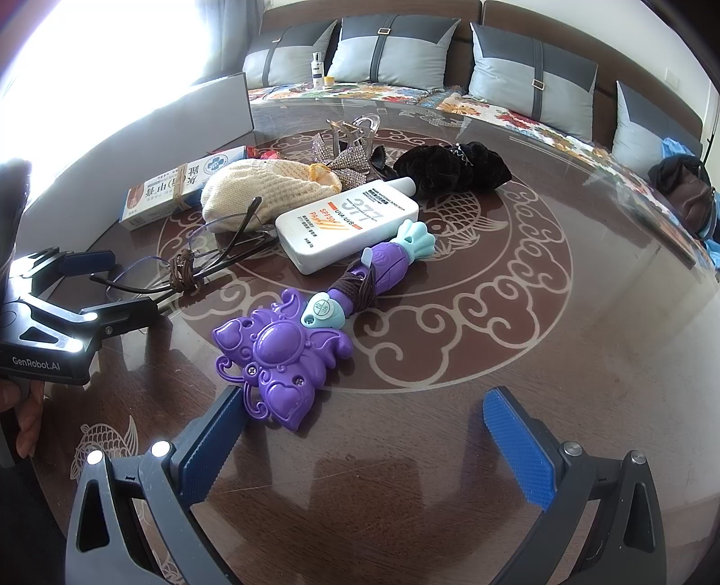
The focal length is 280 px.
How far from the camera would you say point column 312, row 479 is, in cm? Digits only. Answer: 9.4
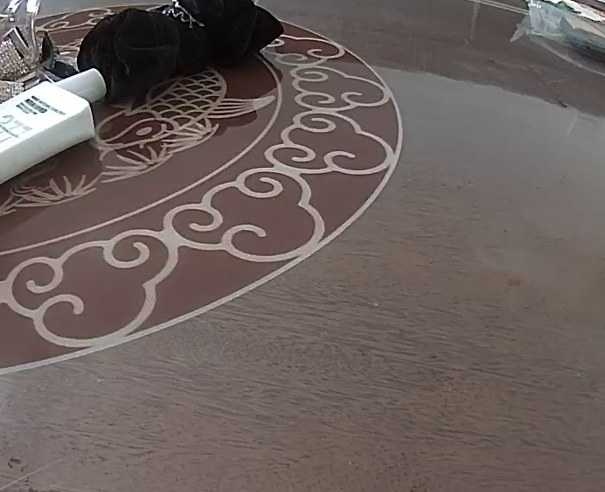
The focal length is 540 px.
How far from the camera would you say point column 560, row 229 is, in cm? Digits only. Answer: 19.4
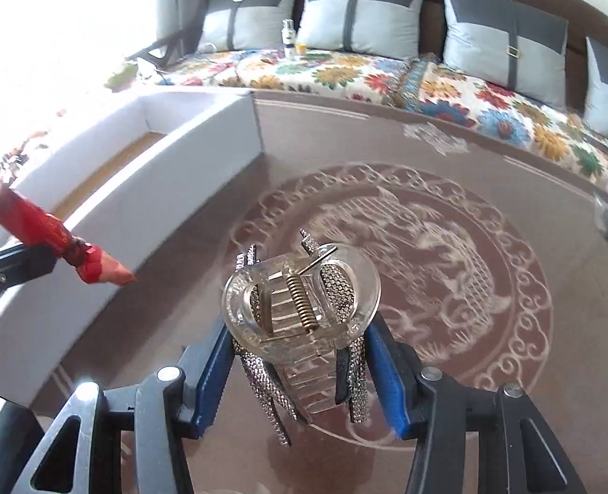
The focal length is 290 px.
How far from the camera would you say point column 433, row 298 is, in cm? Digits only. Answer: 24.7
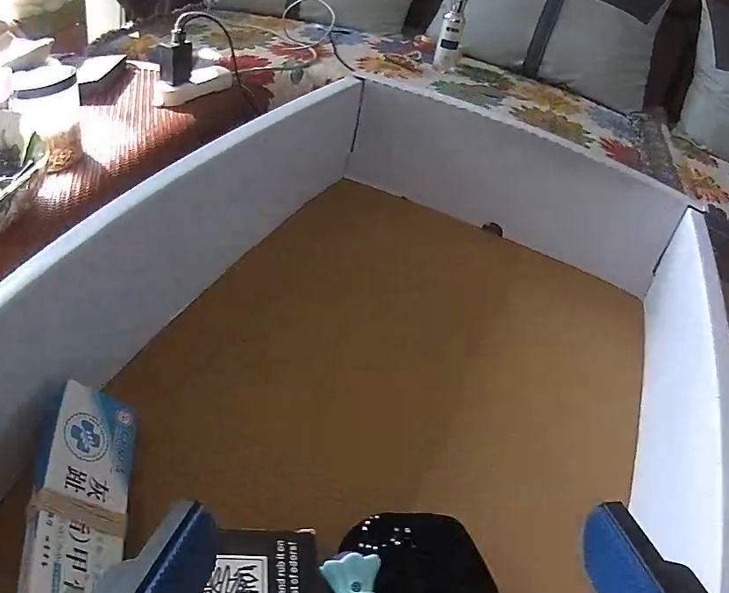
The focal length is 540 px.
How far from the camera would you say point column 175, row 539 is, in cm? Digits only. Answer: 9.0
